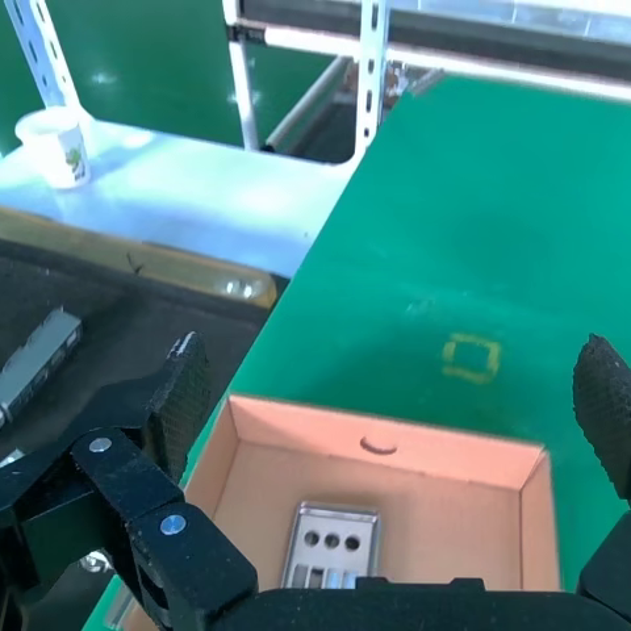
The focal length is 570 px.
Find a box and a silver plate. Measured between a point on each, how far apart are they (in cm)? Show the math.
Box: pixel (458, 487), depth ≈ 34.5 cm
Silver plate: pixel (333, 539), depth ≈ 31.9 cm
Offset in the image plane ≈ 7.7 cm
Depth offset = 34.5 - 31.9 = 2.6 cm
Distance = √(offset in the image plane² + depth offset²) = √(7.7² + 2.6²) = 8.1 cm
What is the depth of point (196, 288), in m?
0.549
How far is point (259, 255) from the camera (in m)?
0.682
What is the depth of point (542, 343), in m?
0.429
